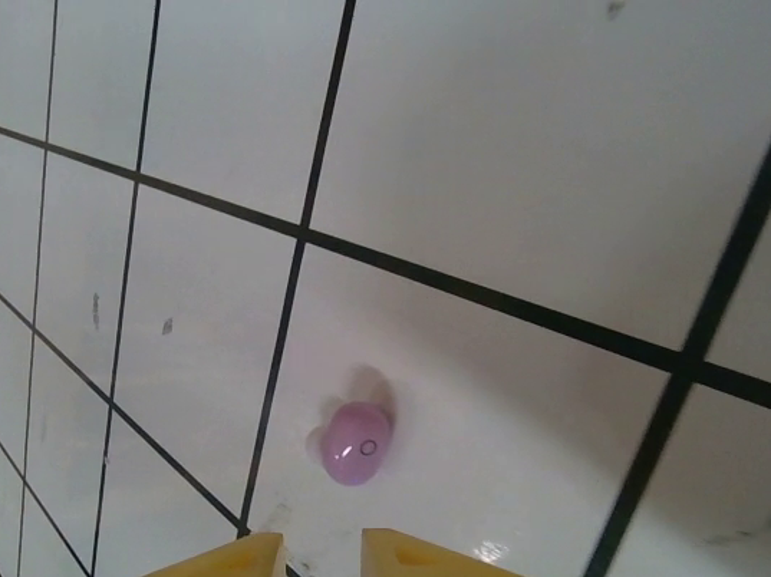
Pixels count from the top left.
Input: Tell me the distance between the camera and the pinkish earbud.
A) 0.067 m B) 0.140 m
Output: B)
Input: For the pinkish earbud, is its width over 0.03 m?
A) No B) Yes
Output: A)
